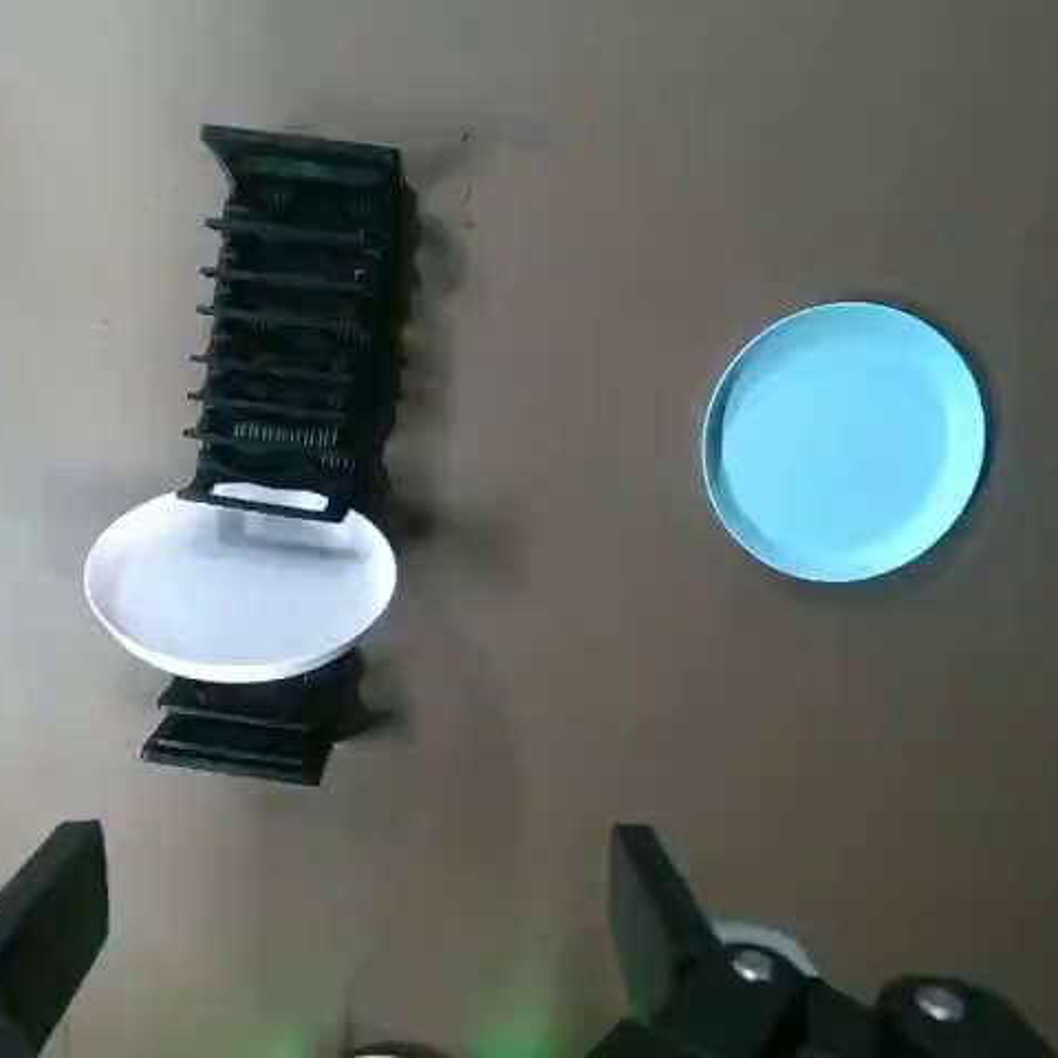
[request] How far is the light blue plate near column 845, row 419 from where the picture was taken?
[reply] 0.575 m
[request] The light blue plate near column 845, row 419 to the white plate near column 214, row 594, how far?
[reply] 0.432 m
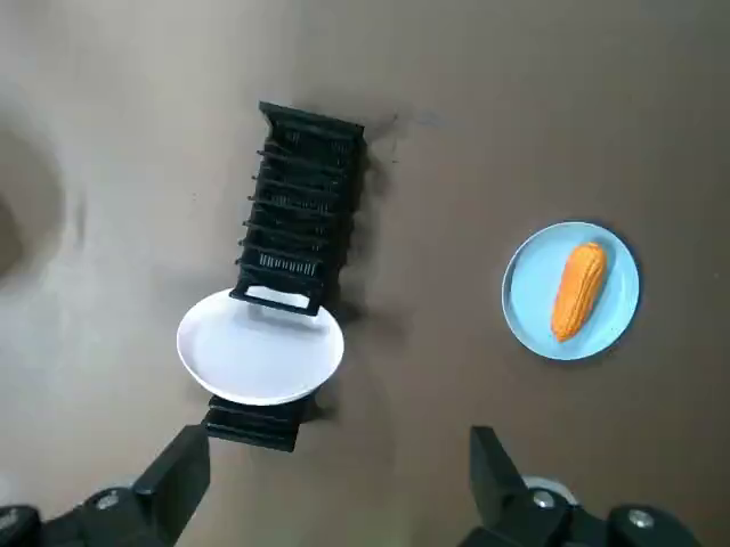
[request] How far is the corn near column 584, row 272 from where the picture was taken?
[reply] 0.548 m
[request] The black rack near column 305, row 198 to the corn near column 584, row 272, how far?
[reply] 0.359 m
